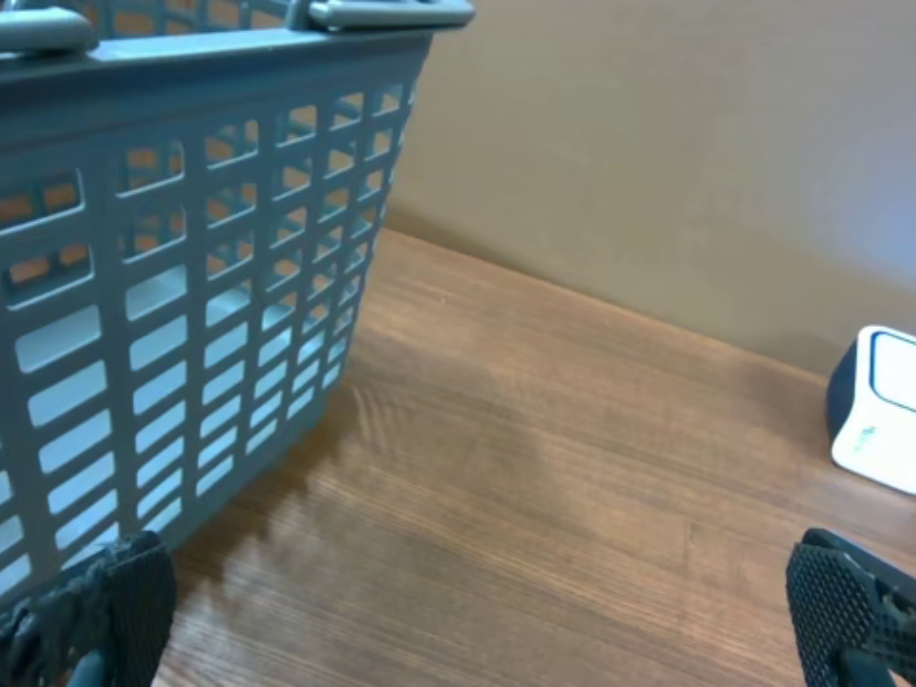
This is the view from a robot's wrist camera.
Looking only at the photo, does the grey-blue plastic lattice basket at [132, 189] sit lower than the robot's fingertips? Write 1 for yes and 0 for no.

0.

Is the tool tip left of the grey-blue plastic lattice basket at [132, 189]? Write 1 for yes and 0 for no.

0

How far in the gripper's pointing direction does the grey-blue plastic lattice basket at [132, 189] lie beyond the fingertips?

126 mm.

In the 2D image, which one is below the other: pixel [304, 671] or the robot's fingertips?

Pixel [304, 671].

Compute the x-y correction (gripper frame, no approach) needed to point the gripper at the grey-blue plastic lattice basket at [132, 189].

Left 111 mm, up 31 mm.

